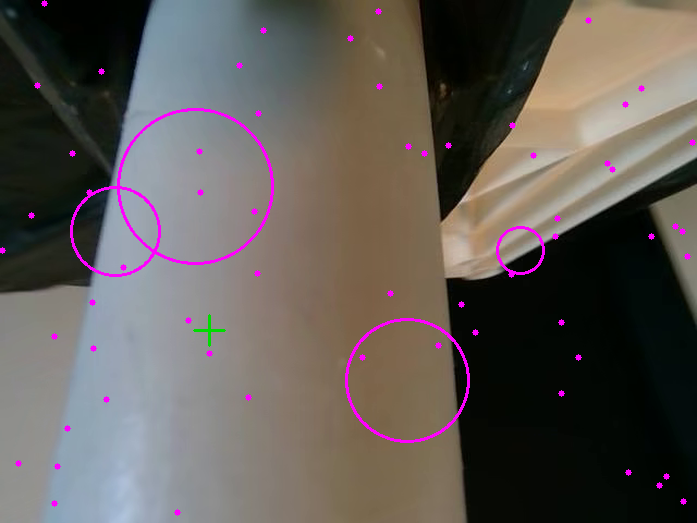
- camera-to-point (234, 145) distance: 53 millimeters
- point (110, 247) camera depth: 56 millimeters
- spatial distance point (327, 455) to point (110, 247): 37 millimeters
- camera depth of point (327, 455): 47 millimeters
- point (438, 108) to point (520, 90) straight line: 11 millimeters
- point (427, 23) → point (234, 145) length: 34 millimeters
